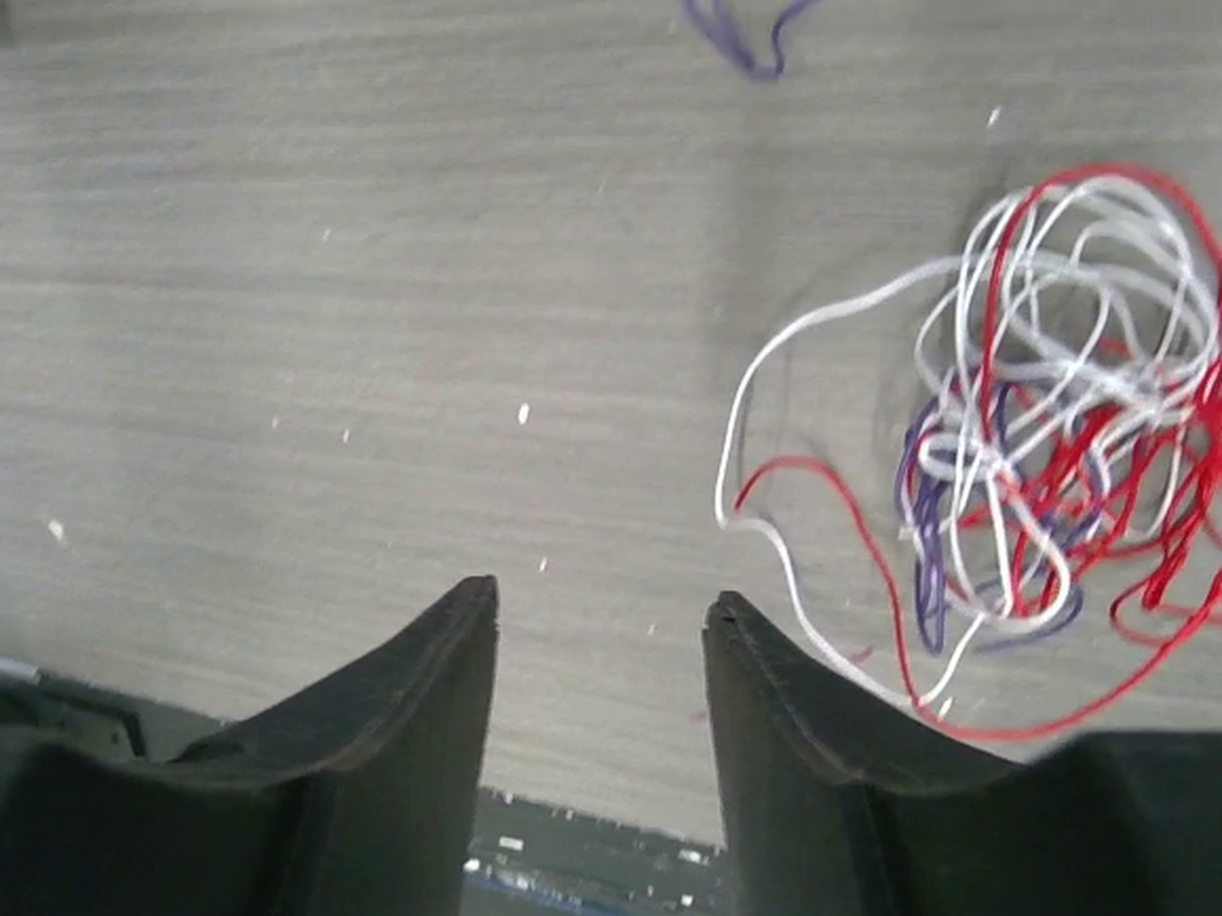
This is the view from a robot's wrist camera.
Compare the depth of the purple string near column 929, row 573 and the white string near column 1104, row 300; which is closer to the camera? The white string
